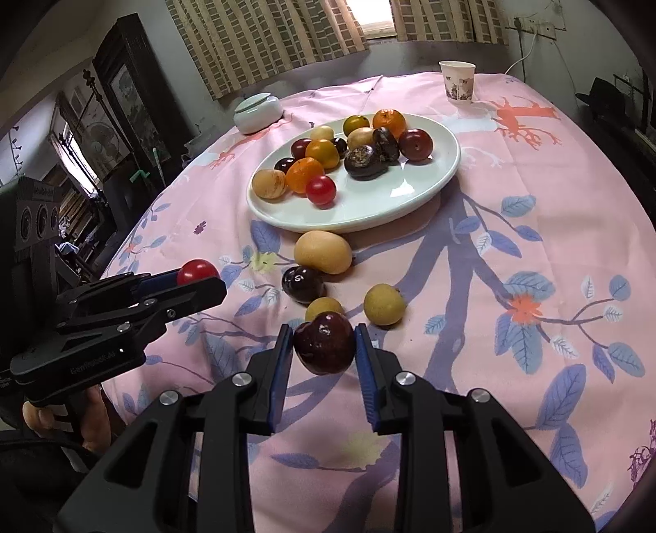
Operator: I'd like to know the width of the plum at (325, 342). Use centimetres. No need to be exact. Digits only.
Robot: 3
